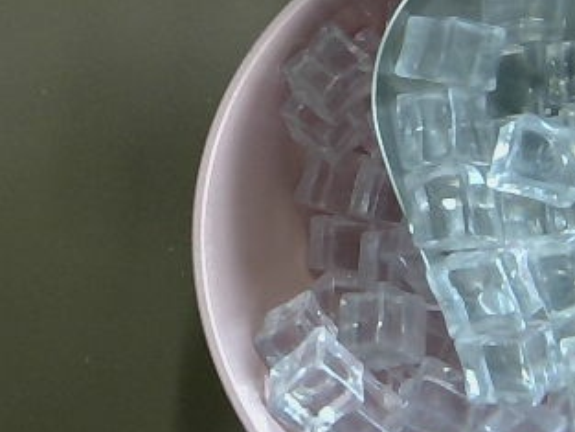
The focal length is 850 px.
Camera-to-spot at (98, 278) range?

Approx. 0.338m.

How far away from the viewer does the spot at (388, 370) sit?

Approx. 0.287m.

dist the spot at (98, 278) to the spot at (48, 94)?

Approx. 0.079m.

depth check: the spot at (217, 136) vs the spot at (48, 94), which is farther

The spot at (48, 94).

